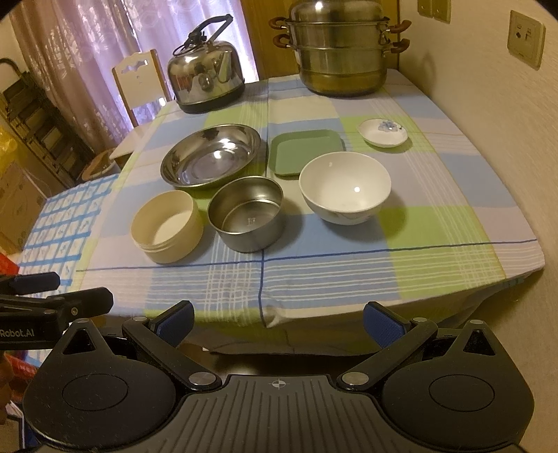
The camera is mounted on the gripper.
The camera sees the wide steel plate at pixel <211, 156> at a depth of 52.0 centimetres.
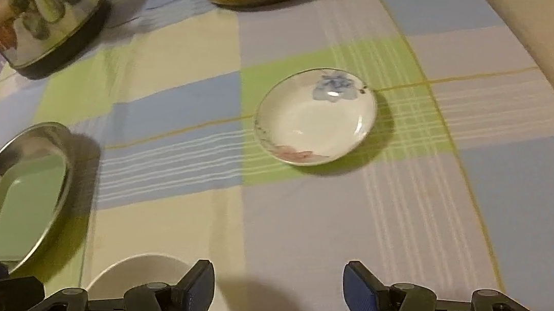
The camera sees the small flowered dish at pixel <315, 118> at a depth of 32.0 centimetres.
